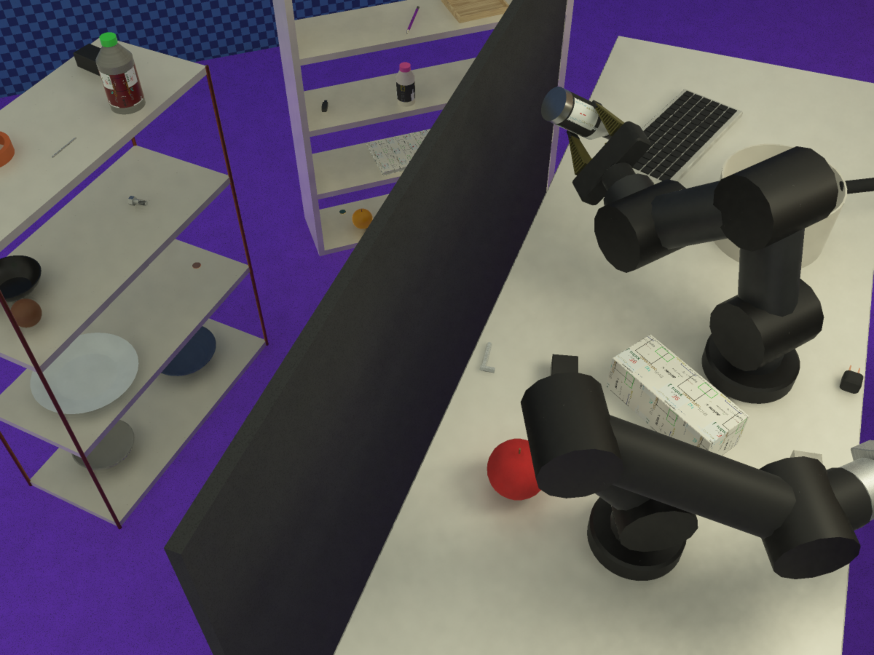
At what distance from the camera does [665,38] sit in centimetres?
360.5

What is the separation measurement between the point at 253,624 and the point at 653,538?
51.7 cm

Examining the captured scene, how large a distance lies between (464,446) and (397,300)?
0.26 metres

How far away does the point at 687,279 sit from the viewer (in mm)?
1515

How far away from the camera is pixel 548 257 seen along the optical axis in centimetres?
155.3

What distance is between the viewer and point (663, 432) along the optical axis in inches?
51.03

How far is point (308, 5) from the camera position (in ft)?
11.48

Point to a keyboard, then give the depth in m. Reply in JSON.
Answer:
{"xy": [683, 135], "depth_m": 1.753}

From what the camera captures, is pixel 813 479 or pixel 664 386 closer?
pixel 813 479

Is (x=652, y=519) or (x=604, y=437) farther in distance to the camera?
(x=652, y=519)

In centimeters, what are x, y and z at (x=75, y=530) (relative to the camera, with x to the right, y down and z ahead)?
(-85.3, 48.0, 216.0)

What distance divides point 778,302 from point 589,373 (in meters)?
0.29

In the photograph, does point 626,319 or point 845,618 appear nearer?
point 626,319

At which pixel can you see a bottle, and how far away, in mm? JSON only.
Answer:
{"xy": [573, 113], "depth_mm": 1454}

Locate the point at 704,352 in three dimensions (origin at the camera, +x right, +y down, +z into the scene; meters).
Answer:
(0.402, 0.038, 1.375)

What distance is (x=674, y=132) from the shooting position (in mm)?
1759

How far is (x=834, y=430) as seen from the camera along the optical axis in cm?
131.0

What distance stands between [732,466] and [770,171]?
0.39 m

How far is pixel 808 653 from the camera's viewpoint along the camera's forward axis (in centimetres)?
109.4
